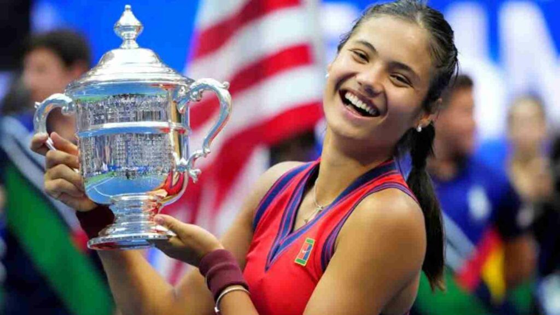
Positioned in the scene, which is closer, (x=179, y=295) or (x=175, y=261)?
(x=179, y=295)

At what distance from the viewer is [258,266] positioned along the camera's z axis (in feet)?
20.9

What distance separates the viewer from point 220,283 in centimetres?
607

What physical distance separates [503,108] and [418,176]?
21.5 ft

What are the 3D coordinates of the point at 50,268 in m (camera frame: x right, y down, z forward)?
(-0.91, 0.44, 11.60)

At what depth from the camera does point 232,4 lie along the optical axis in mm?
11180

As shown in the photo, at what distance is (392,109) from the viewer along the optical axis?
20.3 ft

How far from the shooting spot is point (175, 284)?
35.3ft

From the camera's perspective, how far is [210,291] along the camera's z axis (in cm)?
637

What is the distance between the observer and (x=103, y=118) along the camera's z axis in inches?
246

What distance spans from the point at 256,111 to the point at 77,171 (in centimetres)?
460

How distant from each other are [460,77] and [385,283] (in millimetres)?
5943

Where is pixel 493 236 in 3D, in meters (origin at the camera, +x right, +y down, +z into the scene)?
(0.89, 0.33, 12.15)

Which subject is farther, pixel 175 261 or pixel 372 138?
pixel 175 261

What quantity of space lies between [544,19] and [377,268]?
7.24m

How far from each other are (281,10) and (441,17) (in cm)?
461

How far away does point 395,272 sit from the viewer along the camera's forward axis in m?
6.09

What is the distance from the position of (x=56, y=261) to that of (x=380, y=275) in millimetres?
5653

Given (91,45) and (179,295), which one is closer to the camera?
(179,295)

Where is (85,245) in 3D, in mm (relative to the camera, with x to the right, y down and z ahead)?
(-770, 350, 11547)

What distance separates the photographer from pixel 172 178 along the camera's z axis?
6305mm
